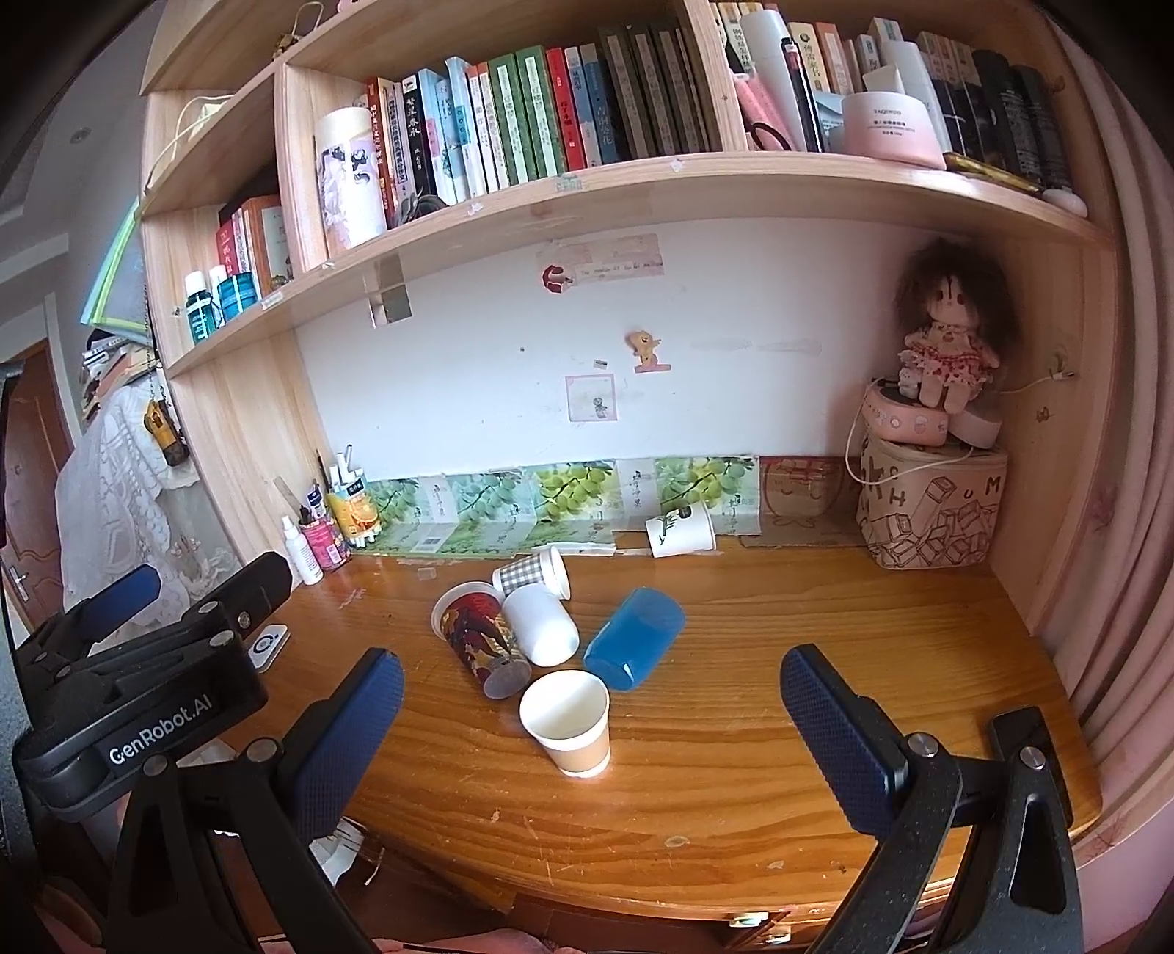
Say the doll is blown leftward. Does it drift toward the middle or the edge of the image? the middle
If the camera may only move in a straight line, which of the white printed cup at <680, 529> or the brown paper cup at <566, 722> is the shorter trip to bump? the brown paper cup
Which direction, right or left, in the image should the doll be carried to place it onto the blue cup at <636, 646>? left
After turning the picture upside down, would the doll end up nearer the top edge than the brown paper cup at <566, 722>? no
To push the red patterned cup at <481, 637> toward the white printed cup at <680, 529>, should I put my hand on the right or left side of the red patterned cup at <481, 637>, as seen from the camera? left
Would a depth camera at this viewpoint give the checked cup at <529, 573> a lesser depth reading than the brown paper cup at <566, 722>? no
